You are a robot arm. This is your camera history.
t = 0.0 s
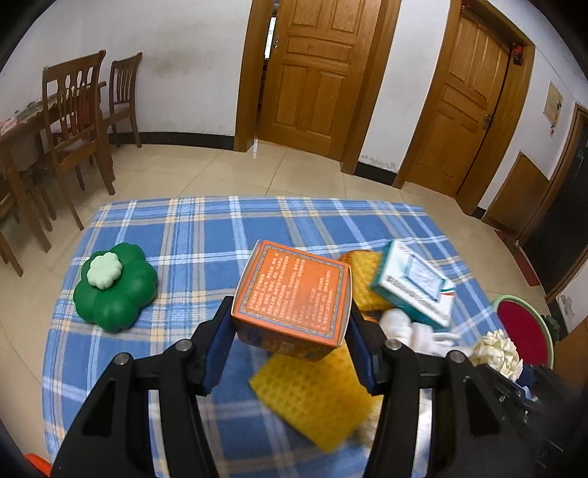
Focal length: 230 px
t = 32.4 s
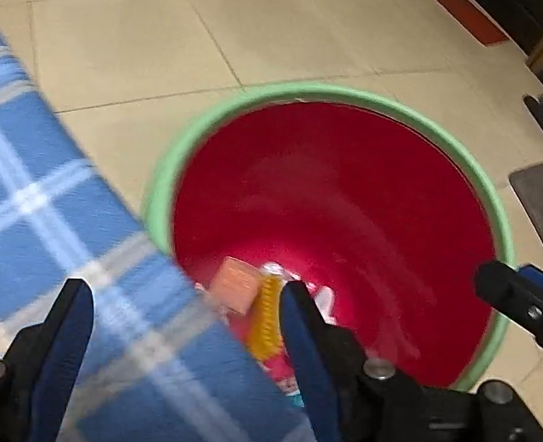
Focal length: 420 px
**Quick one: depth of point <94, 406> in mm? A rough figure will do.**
135

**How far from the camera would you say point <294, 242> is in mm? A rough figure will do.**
460

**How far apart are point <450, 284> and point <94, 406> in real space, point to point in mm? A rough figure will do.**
271

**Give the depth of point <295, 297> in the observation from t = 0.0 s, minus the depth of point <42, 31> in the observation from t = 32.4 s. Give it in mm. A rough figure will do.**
-846

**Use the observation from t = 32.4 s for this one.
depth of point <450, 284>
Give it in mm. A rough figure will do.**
311

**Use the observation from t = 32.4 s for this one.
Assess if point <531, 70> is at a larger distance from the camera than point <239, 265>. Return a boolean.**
true

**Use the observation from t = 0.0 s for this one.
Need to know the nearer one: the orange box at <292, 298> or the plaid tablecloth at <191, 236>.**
orange box

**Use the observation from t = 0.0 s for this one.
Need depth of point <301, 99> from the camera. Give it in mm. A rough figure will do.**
1604

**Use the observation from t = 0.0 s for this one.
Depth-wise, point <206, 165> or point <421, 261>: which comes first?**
point <421, 261>

